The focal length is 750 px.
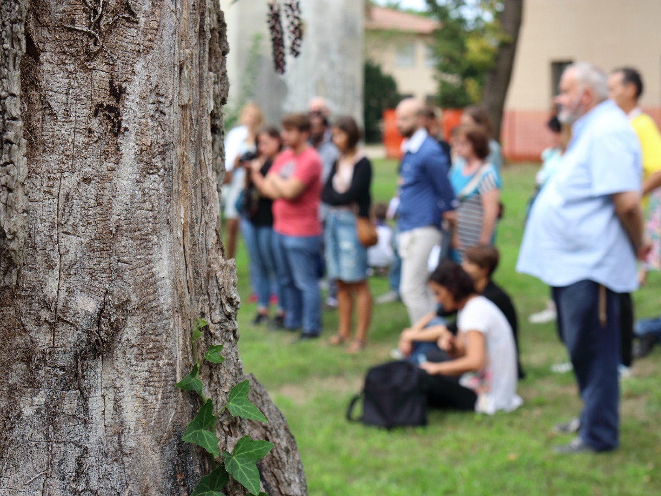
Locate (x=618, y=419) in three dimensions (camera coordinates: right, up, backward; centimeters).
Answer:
(167, -99, -435)

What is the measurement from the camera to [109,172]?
1450 mm

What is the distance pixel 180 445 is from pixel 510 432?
11.3ft

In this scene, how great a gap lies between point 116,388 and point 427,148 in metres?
4.62

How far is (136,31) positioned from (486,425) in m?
3.95

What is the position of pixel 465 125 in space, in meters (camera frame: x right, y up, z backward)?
(1.11, 1.01, -6.14)

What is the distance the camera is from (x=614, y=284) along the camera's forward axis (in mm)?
3886

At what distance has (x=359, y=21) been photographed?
13.4 metres

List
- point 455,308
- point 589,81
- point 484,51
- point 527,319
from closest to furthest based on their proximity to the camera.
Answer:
point 589,81 → point 455,308 → point 527,319 → point 484,51

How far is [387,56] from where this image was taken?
50734mm

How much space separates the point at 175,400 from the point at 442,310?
13.4ft

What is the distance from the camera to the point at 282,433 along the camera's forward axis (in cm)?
186

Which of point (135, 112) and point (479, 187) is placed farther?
point (479, 187)

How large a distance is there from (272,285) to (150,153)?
728 centimetres

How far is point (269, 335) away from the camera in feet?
23.3

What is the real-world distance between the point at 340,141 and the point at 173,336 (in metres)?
4.83

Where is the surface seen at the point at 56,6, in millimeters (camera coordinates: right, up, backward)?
(-515, 453, -1390)

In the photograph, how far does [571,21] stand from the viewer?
27.2 m

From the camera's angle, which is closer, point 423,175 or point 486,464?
point 486,464

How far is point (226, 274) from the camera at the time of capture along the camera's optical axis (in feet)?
5.53

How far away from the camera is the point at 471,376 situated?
5.56m

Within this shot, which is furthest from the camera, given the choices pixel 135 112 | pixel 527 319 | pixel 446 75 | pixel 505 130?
pixel 446 75

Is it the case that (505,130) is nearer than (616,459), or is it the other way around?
(616,459)
